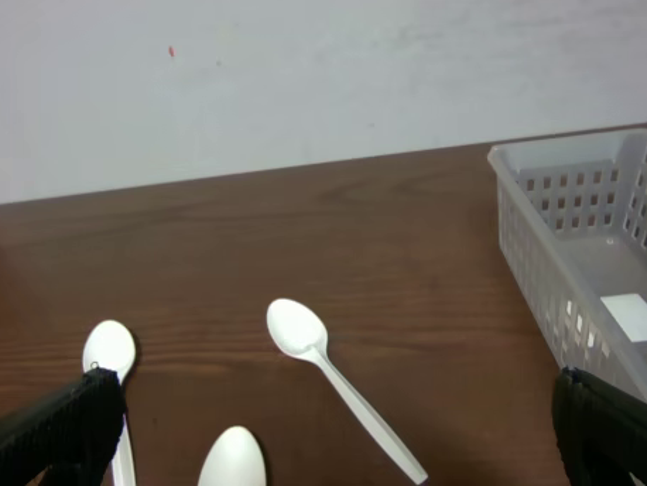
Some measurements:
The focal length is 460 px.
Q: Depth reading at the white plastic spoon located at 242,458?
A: Maybe 0.257 m.
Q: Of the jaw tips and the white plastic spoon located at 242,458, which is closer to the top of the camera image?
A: The jaw tips are nearer the top of the camera image than the white plastic spoon located at 242,458.
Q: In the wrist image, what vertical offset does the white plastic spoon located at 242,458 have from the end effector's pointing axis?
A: Nudge it 0.155 m down.
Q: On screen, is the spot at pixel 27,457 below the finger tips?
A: Yes.
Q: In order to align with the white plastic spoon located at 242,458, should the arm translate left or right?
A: That's left.
